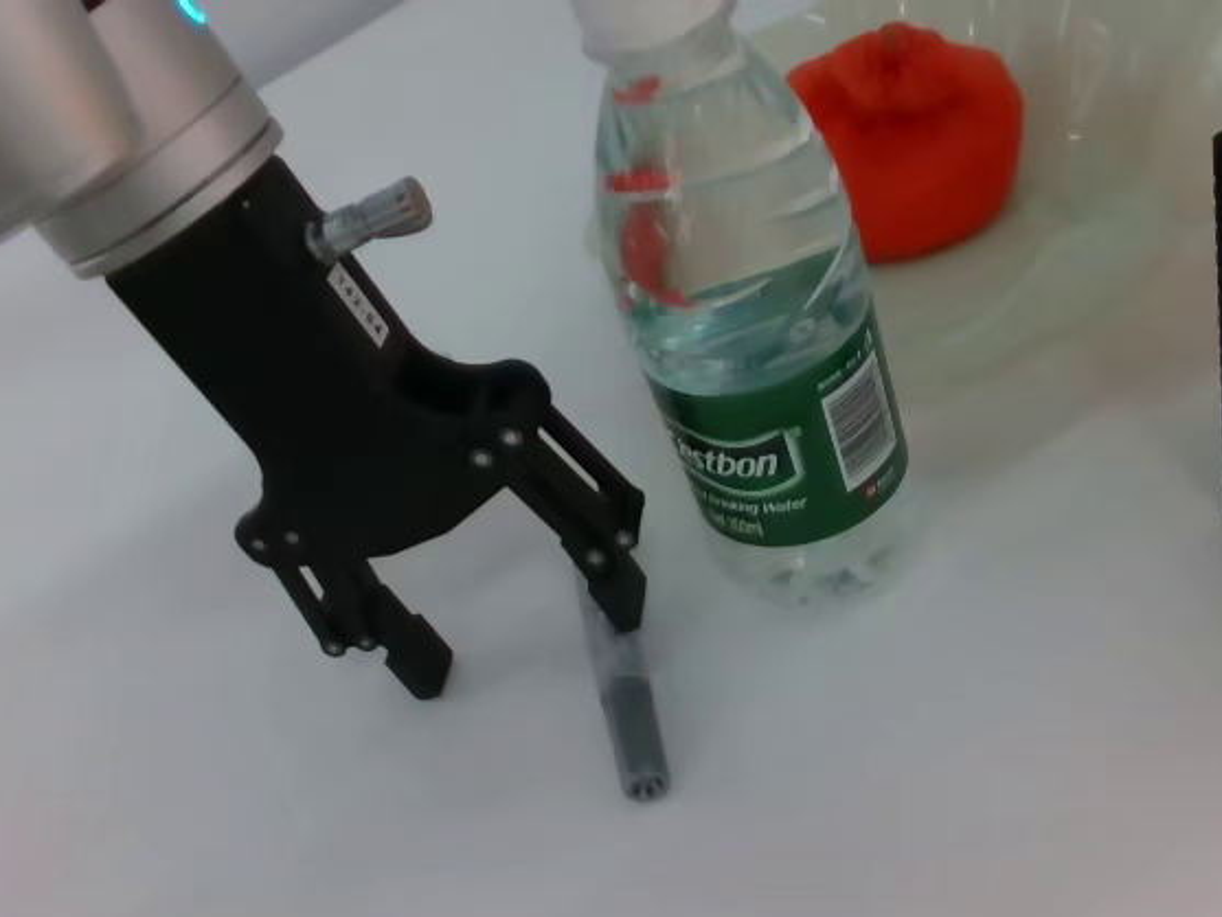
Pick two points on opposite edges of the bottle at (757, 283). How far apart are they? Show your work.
True span: about 5.5 cm
Edge pixels: (624, 322), (862, 254)
Span in pixels = sqrt((862 - 624)^2 + (322 - 254)^2) = 248 px
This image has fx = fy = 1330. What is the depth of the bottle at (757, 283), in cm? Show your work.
Depth = focal length * true span / span in pixels = 1330 * 5.5 / 248 = 29.5 cm
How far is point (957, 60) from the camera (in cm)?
40.8
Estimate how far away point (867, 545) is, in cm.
33.1
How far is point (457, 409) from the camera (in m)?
0.298
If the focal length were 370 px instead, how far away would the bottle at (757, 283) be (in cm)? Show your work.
Depth = focal length * true span / span in pixels = 370 * 5.5 / 248 = 8.2 cm
